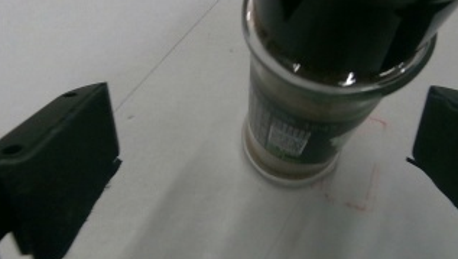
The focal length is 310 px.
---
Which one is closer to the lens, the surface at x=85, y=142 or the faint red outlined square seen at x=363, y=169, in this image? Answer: surface at x=85, y=142
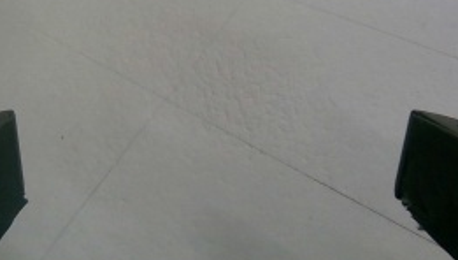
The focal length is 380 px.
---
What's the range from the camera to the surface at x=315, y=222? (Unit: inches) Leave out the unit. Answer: 7
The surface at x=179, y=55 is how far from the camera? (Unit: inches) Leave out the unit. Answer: 8
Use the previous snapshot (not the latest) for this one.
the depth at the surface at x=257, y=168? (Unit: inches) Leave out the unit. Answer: 5
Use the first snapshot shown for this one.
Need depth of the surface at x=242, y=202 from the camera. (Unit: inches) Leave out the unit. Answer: 5
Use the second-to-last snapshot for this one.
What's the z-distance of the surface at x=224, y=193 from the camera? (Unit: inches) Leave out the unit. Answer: 5
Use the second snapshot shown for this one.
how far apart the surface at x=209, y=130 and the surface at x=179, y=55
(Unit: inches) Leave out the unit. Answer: 2
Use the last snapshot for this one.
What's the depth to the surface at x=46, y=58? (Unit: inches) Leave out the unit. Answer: 8
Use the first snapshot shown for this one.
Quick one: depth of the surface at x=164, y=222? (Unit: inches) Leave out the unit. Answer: 5
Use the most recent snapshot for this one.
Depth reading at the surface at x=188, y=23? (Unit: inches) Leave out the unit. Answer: 8
